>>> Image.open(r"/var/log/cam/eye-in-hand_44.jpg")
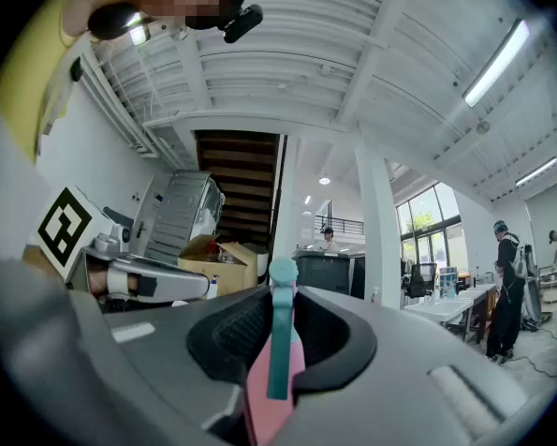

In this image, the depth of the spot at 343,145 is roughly five feet.
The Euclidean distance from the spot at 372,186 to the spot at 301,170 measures seventeen feet.
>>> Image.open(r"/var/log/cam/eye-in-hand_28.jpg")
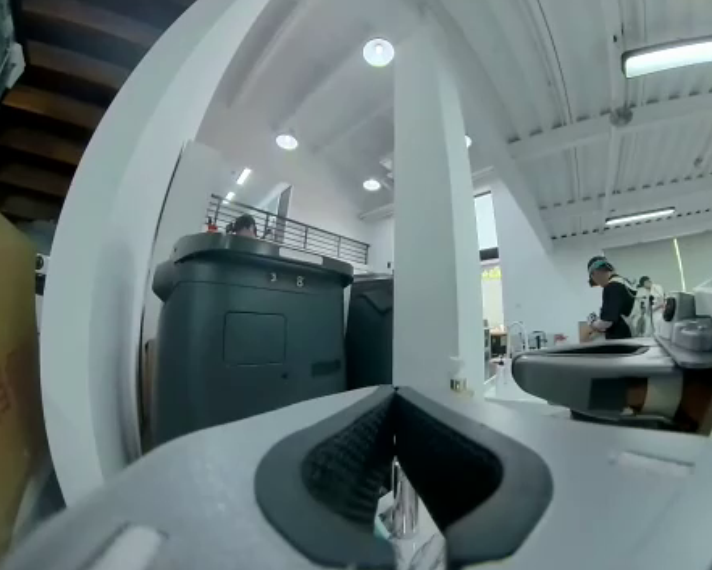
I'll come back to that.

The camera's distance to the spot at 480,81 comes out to four feet.
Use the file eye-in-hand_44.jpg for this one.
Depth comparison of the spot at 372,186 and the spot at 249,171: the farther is the spot at 249,171.
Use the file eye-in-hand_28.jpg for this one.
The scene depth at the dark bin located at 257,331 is two feet.
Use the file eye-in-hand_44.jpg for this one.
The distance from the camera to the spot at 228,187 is eight feet.
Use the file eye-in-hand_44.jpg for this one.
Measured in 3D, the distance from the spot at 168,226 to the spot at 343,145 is seven feet.
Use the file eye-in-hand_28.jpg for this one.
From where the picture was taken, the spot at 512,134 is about six feet away.
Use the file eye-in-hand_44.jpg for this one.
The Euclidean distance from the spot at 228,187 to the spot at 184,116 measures four feet.
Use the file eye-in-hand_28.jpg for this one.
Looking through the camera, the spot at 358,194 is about twenty-three feet away.
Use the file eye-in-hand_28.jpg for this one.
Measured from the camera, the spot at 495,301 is fifteen feet away.
